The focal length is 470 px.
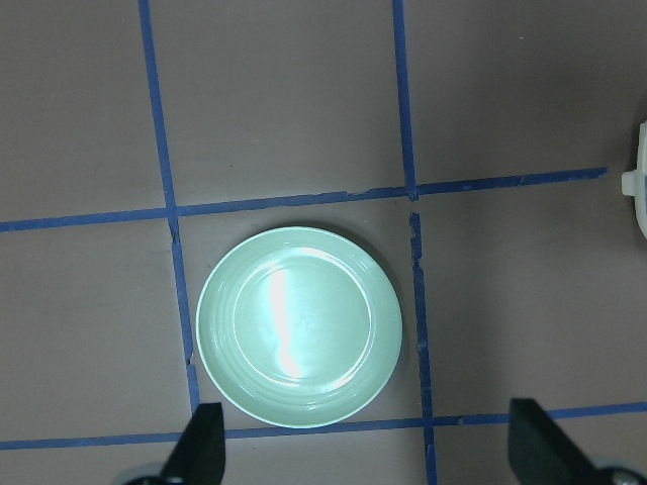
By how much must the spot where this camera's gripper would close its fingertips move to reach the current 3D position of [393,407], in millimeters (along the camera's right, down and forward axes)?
(57, 116, 329)

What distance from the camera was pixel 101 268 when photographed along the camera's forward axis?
48.8cm

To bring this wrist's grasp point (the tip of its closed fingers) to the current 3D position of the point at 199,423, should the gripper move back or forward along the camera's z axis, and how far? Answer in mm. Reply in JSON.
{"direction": "back", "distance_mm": 27}

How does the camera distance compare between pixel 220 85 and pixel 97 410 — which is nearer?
pixel 220 85

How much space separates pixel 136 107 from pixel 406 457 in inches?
17.93

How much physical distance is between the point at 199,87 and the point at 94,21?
0.398 ft

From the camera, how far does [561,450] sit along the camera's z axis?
11.7 cm

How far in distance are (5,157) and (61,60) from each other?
116 millimetres

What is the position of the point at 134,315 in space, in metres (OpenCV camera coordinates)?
(-0.203, 0.078, 0.492)

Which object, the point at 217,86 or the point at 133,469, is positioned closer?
the point at 217,86

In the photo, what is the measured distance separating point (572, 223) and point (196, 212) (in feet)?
1.23

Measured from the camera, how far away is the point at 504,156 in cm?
45.4

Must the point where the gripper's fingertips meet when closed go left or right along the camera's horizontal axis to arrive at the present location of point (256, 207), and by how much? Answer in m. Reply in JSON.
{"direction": "left", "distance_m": 0.084}

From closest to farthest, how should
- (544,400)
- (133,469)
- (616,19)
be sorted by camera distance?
(616,19) → (544,400) → (133,469)

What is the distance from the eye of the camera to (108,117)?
468 mm

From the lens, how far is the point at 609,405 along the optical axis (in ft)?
1.57

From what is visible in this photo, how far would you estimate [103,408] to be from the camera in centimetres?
50.6

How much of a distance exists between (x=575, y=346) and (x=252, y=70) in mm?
425

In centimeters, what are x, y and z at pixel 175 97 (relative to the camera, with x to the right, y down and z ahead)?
(-15.1, -14.3, 46.3)

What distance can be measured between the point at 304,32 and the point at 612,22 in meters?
0.29

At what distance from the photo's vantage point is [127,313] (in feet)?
1.61

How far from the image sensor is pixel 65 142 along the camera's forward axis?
0.47m

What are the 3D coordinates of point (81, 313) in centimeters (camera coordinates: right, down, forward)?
(-26.1, 7.6, 49.5)

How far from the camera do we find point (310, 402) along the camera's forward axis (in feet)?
1.59

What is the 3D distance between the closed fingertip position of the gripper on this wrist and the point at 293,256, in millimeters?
319

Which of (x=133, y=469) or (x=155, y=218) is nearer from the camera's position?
(x=155, y=218)

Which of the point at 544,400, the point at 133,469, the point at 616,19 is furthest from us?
the point at 133,469
